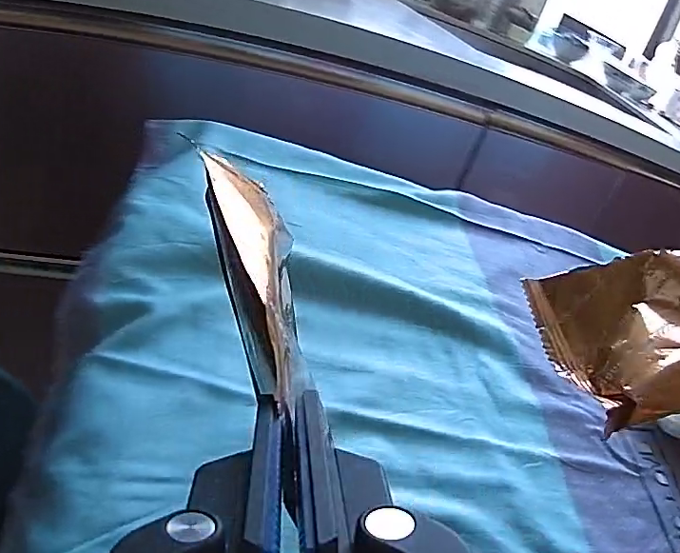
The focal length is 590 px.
The picture puts pixel x=556, y=484 at a depth of 28cm.
The camera's distance to pixel x=363, y=72 comes out to 67cm.
Pixel x=534, y=179 appears at a camera distance of 86cm.
As far as I can tell, pixel x=665, y=516 is 29cm from the camera.
Relative to the camera, pixel x=590, y=215 sits at a depth of 96cm.
As far as I can tell, pixel x=146, y=106 is 60cm from the camera.
Measured point to point, pixel x=165, y=87 and pixel x=665, y=516 are 60cm apart.
